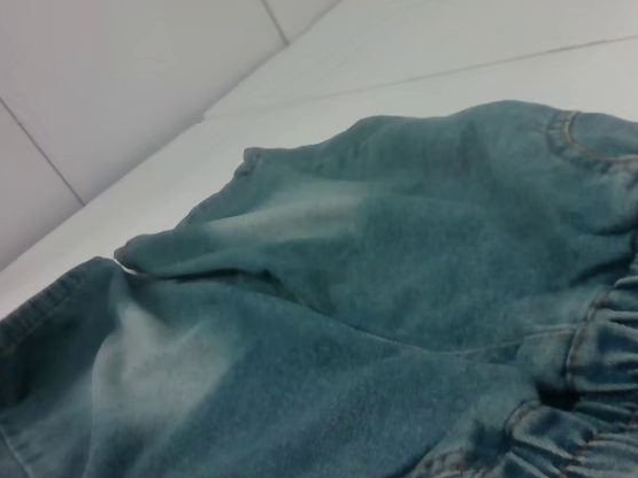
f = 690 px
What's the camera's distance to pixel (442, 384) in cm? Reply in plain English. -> 27 centimetres from the camera.
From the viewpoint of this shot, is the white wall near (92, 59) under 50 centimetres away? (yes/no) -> no
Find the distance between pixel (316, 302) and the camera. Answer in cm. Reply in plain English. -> It's roughly 37 centimetres from the lens.
